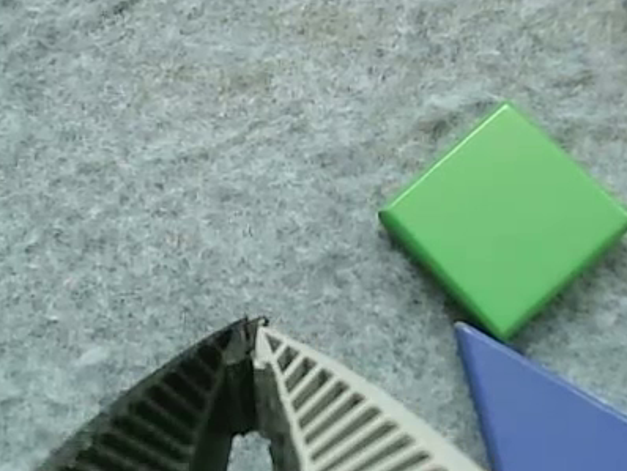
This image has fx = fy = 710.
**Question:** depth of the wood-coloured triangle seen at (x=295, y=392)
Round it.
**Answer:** I can't spot any wood-coloured triangle.

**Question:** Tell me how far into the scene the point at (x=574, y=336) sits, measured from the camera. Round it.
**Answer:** 6 in.

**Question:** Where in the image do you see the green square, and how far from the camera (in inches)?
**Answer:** (x=509, y=218), 5 in

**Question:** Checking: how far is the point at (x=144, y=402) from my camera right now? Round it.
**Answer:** 4 in.

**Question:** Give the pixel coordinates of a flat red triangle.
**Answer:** This photo doesn't show any flat red triangle.

